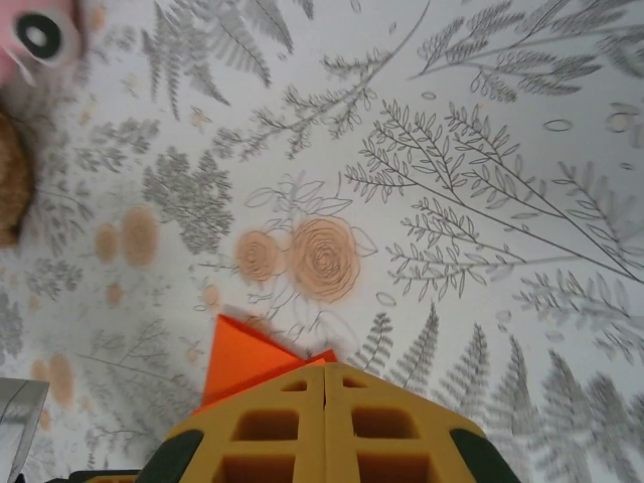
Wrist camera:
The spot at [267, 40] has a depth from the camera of 7.8 inches.
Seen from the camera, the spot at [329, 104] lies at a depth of 7.1 inches.
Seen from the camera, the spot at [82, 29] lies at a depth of 11.6 inches.
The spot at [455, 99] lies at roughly 5.9 inches from the camera.
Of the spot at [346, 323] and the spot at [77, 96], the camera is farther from the spot at [77, 96].
